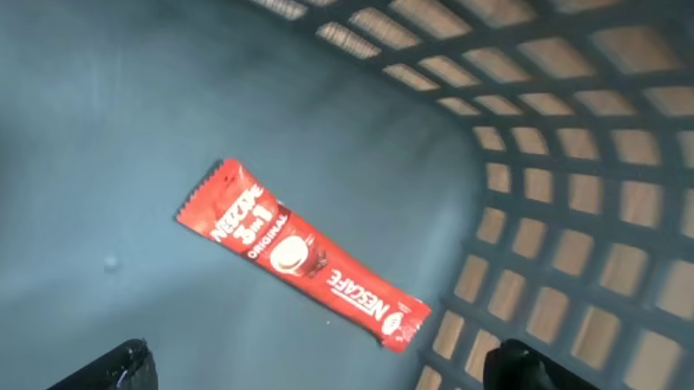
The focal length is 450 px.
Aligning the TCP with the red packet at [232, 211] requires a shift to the left.
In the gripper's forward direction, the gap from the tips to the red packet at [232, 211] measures 9.9 cm.
